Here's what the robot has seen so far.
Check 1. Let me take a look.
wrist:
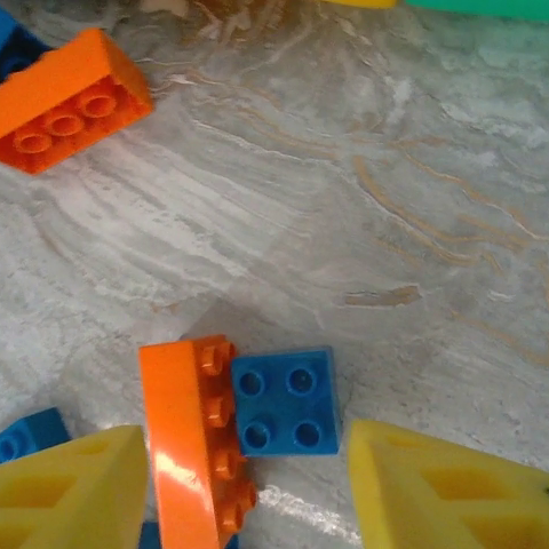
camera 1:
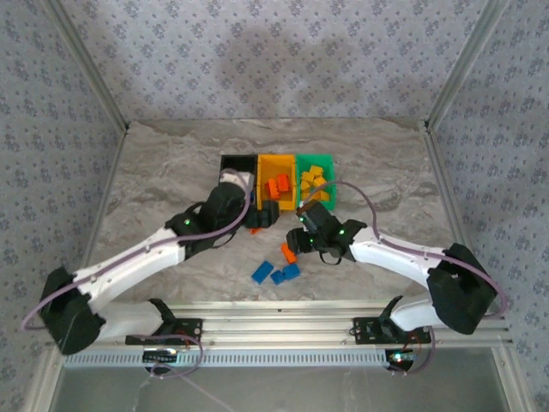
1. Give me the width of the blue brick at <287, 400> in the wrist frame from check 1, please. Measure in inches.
1.2
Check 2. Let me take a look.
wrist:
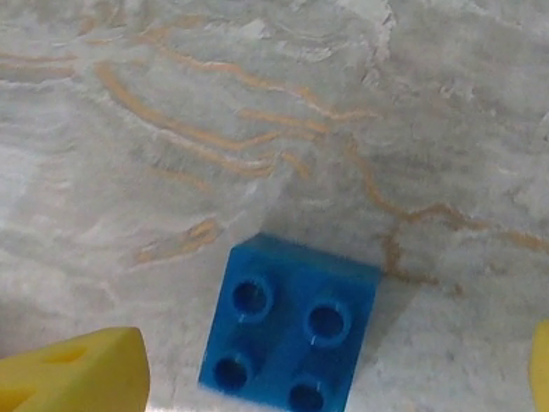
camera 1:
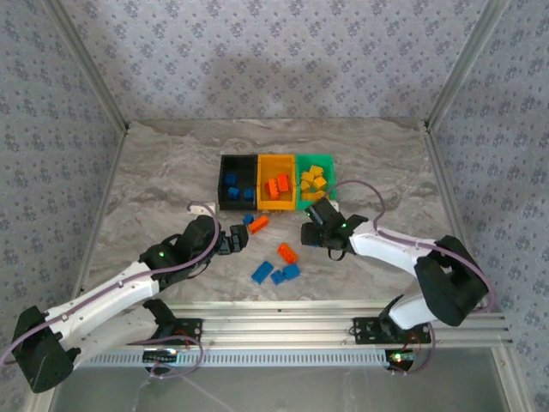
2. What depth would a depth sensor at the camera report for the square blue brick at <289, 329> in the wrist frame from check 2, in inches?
4.5
